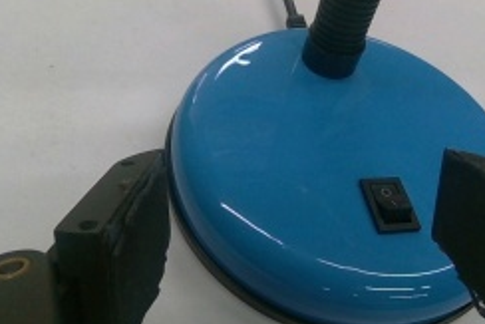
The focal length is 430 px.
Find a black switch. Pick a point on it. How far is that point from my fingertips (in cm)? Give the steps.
Where the fingertips would meet: at (297, 180), depth ≈ 11.2 cm
Black switch: at (388, 199), depth ≈ 14.3 cm
Forward = object depth − fingertip depth = 14.3 − 11.2 = 3.1 cm
Right of the fingertips ≈ 3.3 cm
Down from the fingertips ≈ 0.7 cm
Distance = √(forward² + right² + down²) = √(3.1² + 3.3² + 0.7²) = 4.6 cm
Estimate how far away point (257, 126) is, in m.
0.159
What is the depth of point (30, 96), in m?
0.183
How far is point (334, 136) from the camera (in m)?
0.160
